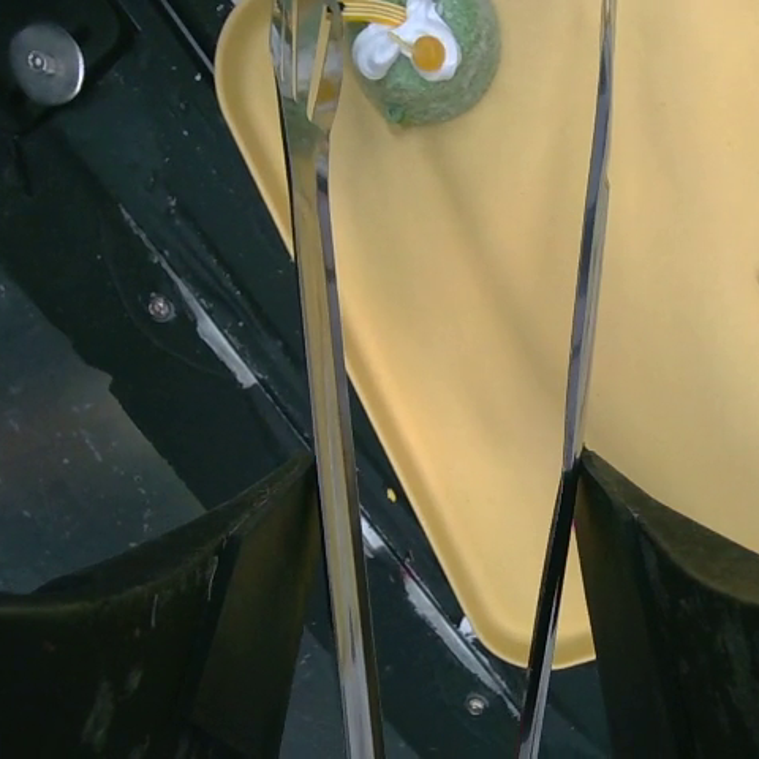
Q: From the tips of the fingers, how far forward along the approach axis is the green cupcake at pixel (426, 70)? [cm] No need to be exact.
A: 13
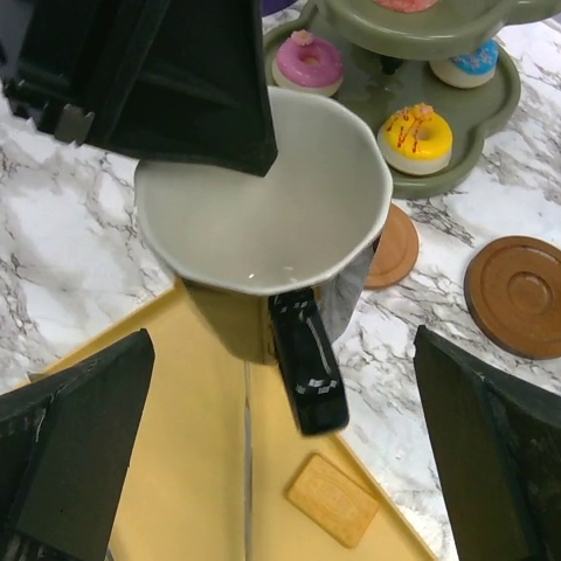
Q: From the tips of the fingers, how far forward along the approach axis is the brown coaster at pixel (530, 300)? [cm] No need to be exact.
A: 15
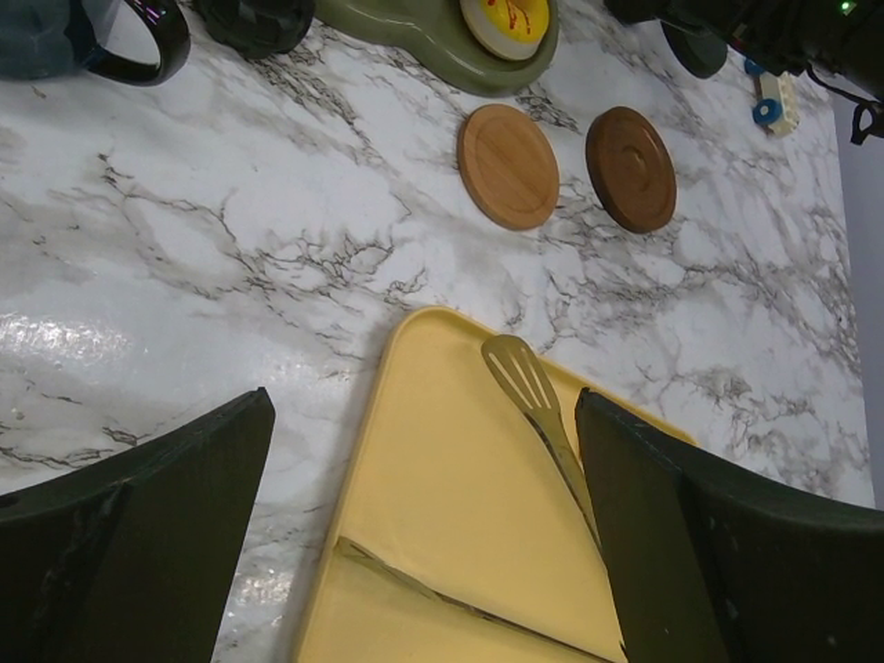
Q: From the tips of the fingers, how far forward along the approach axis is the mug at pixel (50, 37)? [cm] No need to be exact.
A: 13
